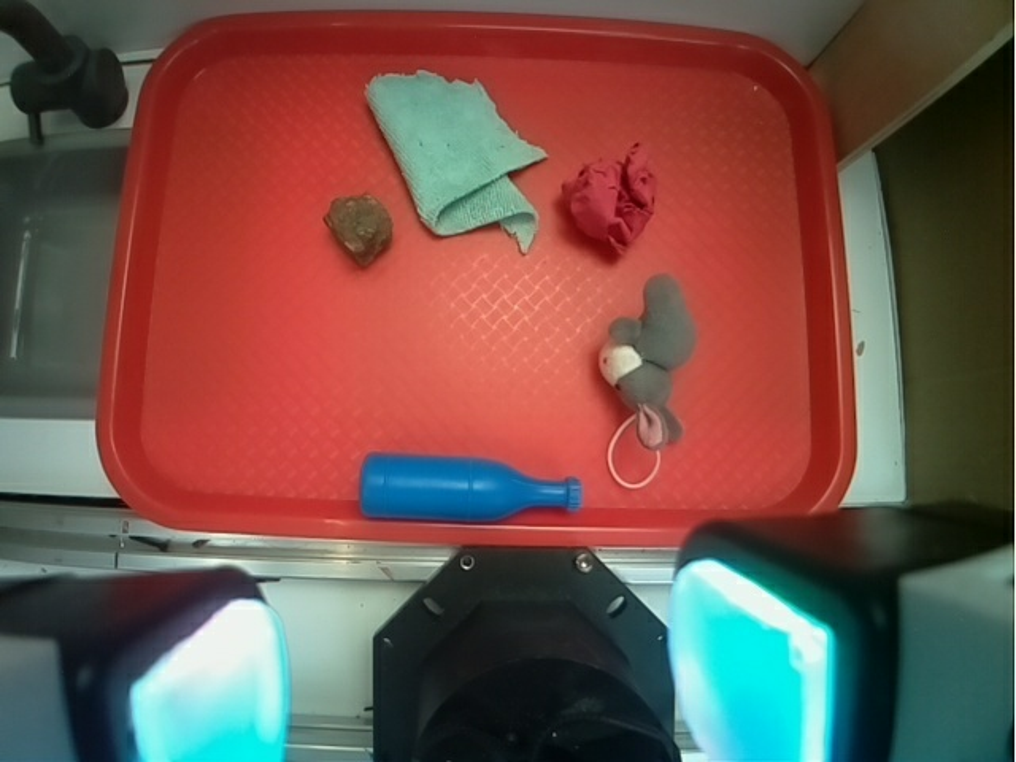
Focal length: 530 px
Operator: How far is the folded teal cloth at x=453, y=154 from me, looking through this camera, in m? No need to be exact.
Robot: 0.27 m
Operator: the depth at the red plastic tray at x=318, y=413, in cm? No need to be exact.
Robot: 27 cm
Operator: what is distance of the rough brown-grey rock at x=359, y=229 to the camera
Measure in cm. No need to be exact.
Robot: 26 cm
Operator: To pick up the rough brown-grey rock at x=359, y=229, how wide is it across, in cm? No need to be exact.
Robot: 3 cm
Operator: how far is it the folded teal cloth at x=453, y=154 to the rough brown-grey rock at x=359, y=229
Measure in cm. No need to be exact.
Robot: 7 cm
